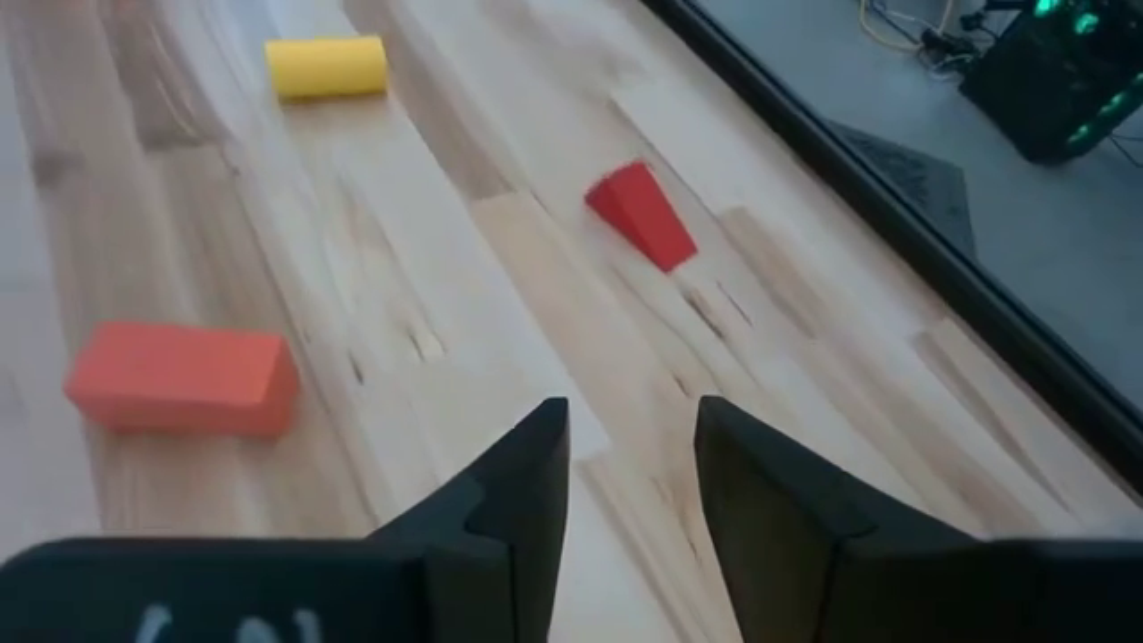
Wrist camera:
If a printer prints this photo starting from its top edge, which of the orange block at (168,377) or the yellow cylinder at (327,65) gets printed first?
The yellow cylinder

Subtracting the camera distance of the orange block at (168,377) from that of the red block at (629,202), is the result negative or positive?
Positive

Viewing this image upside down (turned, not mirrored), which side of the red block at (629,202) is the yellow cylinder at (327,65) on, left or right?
Right

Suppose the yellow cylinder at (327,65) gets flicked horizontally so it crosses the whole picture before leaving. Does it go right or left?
Right

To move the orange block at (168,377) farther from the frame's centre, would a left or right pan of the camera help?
Right

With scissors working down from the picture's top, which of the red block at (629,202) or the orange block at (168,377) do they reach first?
The red block

